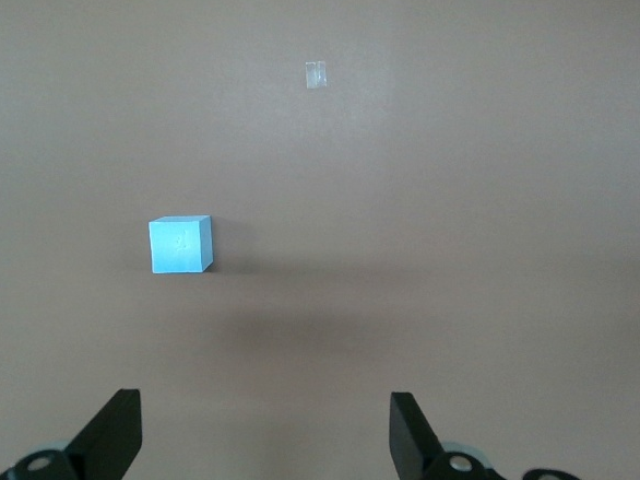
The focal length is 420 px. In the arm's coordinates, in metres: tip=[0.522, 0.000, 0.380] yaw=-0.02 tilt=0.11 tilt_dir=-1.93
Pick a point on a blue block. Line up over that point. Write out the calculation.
Blue block: pixel (179, 240)
Where the gripper would land: (296, 232)
Gap right in the image ≈ -0.134 m
Gap up in the image ≈ 0.000 m
Image right, in the arm's axes = (cos(yaw), sin(yaw)) = (cos(-0.02), sin(-0.02)) = (1.000, -0.020)
Image up, in the arm's axes = (-sin(yaw), cos(yaw)) = (0.020, 1.000)
Move = gap right × image right + gap up × image up = -0.134 × (1.000, -0.020) + 0.000 × (0.020, 1.000) = (-0.134, 0.003) m
Goal = tip + move = (0.522, 0.000) + (-0.134, 0.003) = (0.388, 0.003) m
Distance to move = √((-0.134)² + 0.003²) = 0.134 m
Lined up already (within 0.02 m)? 0.134 ≥ 0.02, so no
